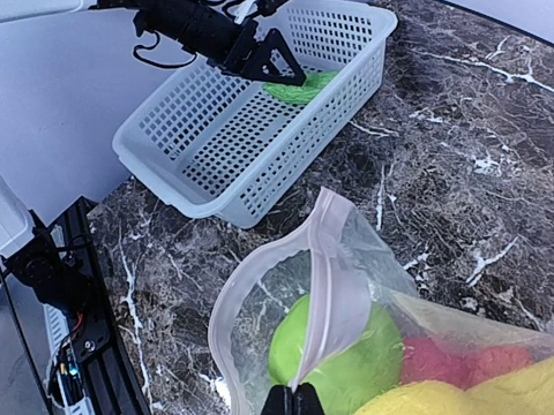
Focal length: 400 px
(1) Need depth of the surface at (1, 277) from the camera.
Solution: 42.5cm.
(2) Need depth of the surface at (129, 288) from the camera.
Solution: 49.2cm.
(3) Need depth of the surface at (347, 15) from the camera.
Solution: 48.1cm.
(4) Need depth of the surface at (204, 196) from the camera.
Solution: 51.7cm.
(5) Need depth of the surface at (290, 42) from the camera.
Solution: 59.6cm.
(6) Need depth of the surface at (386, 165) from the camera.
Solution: 44.3cm.
